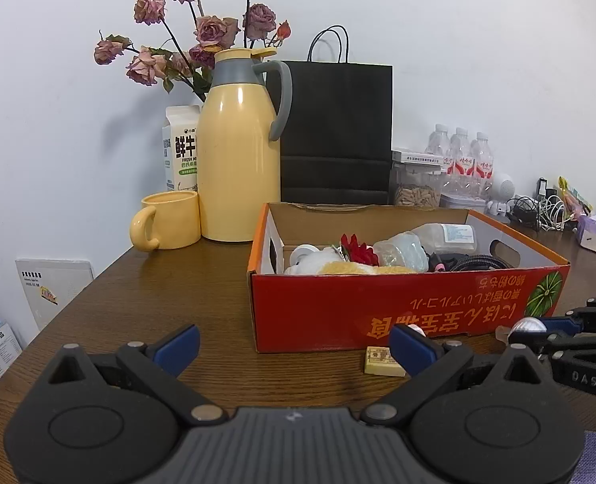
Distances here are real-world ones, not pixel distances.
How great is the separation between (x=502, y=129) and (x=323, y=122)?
1.769 feet

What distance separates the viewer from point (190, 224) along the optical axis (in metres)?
0.45

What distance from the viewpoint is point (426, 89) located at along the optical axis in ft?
2.04

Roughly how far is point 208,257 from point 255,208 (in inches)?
4.16

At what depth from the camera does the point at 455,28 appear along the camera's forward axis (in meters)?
0.56

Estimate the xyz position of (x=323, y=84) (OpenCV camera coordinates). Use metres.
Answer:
(0.050, -0.313, 0.532)

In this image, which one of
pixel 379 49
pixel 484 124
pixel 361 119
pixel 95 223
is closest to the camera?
pixel 361 119

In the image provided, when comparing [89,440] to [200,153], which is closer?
[89,440]

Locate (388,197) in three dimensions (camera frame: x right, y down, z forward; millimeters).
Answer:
(188, -93, 595)

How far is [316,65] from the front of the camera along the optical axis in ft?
1.71

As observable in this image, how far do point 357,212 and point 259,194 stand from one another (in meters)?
0.15

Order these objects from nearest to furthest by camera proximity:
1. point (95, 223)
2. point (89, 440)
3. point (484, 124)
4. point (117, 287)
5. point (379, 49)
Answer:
1. point (89, 440)
2. point (117, 287)
3. point (379, 49)
4. point (484, 124)
5. point (95, 223)

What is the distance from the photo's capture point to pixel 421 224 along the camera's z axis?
16.96 inches

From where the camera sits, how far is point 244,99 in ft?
1.34

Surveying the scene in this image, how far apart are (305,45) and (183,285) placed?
0.59m

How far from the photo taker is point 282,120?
1.357ft

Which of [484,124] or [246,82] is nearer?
[246,82]

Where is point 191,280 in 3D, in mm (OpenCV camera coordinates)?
(-129, 46, 345)

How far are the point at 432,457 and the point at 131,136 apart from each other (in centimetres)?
81.6

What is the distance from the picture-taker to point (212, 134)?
0.41m

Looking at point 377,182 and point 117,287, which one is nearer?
point 117,287

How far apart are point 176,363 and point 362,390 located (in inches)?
5.30

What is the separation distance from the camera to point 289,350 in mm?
224
